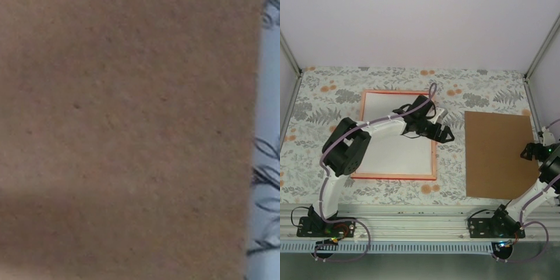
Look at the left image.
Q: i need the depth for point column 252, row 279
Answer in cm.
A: From the lens, point column 252, row 279 is about 10.3 cm away.
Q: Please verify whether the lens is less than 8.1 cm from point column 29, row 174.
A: no
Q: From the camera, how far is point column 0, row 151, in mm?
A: Seen from the camera, point column 0, row 151 lies at a depth of 101 mm.
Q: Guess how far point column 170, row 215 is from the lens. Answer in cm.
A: In this image, the depth of point column 170, row 215 is roughly 10.1 cm.
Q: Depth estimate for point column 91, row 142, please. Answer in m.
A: The z-distance from the camera to point column 91, row 142 is 0.099 m.
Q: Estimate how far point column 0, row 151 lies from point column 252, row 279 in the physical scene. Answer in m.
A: Point column 252, row 279 and point column 0, row 151 sit about 0.046 m from each other.
